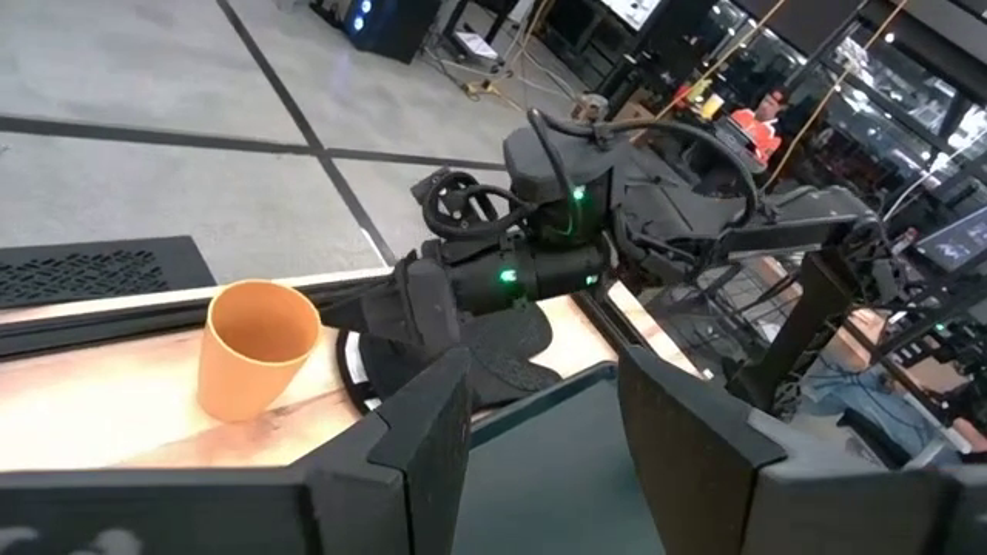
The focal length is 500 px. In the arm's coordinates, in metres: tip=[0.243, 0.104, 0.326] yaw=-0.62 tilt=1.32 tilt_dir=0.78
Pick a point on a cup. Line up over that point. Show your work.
Cup: pixel (262, 333)
Spot straight below the gripper: below the image
Gap right in the image ≈ -0.058 m
Gap up in the image ≈ 0.220 m
Image right, in the arm's axes = (cos(yaw), sin(yaw)) = (cos(-0.62), sin(-0.62)) = (0.814, -0.581)
Image up, in the arm's axes = (-sin(yaw), cos(yaw)) = (0.581, 0.814)
Move = gap right × image right + gap up × image up = -0.058 × (0.814, -0.581) + 0.220 × (0.581, 0.814) = (0.081, 0.213) m
New position = tip + move = (0.243, 0.104) + (0.081, 0.213) = (0.324, 0.317) m
Length of the move = √(0.081² + 0.213²) = 0.228 m
Lined up before the move (within 0.02 m)? 0.228 ≥ 0.02, so no
